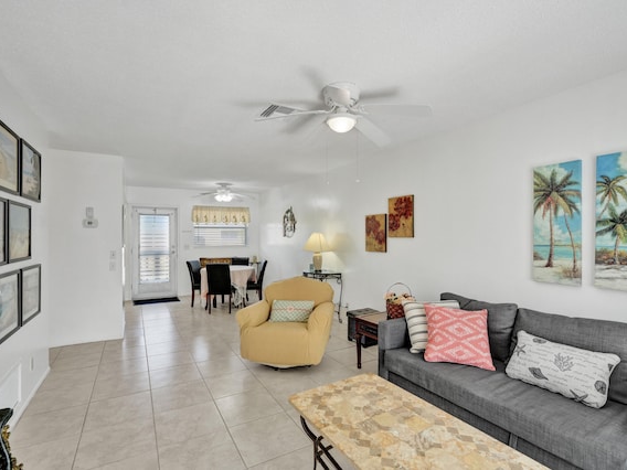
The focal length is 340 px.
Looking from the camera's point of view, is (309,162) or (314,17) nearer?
(314,17)

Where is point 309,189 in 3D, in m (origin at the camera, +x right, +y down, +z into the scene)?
(-0.07, -0.87, 6.45)

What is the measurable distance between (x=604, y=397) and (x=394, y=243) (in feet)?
8.58

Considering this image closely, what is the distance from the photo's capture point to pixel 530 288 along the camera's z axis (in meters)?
2.84

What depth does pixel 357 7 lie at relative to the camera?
1629mm

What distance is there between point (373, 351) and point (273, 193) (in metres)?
4.86

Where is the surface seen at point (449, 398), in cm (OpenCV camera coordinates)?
(89, 107, 222)

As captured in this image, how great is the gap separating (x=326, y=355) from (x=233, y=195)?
407 cm

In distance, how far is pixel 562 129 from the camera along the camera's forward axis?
8.60ft

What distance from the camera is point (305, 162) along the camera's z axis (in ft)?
16.7

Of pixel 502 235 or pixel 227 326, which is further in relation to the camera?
pixel 227 326

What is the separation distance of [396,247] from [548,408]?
255cm

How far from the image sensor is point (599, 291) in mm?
2426

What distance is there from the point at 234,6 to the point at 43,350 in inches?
136

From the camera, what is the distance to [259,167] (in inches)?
209

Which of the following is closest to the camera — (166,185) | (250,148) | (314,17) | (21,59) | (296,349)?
(314,17)

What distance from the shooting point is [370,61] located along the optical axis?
2106 mm

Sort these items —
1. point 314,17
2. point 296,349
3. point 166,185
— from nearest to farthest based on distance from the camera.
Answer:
1. point 314,17
2. point 296,349
3. point 166,185

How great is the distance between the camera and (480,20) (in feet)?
5.69

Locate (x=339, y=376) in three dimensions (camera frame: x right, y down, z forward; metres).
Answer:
(0.25, 1.35, 3.23)

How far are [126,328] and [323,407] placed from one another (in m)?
4.31

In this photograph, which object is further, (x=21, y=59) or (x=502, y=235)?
(x=502, y=235)

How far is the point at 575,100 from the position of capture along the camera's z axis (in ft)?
8.34
